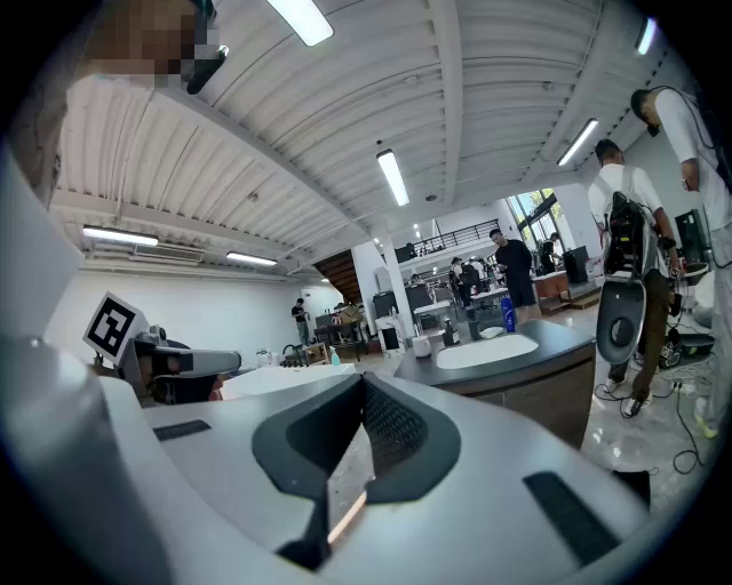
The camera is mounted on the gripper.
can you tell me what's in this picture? it's a fisheye view past a gripper's dark jaws, showing a bright open room with a counter and sink, several people standing around, and a black and white square marker on the left.
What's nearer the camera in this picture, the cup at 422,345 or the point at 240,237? The cup at 422,345
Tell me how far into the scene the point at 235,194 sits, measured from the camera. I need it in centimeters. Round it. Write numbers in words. One hundred eighty-one centimetres
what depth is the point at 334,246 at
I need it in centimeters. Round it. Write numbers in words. Four hundred seventeen centimetres
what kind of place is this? it looks like a big indoor workshop or lab with white walls and a ribbed white ceiling.
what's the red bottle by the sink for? the tall bottle by the sink is actually blue, not red, and i can't tell what it's for.
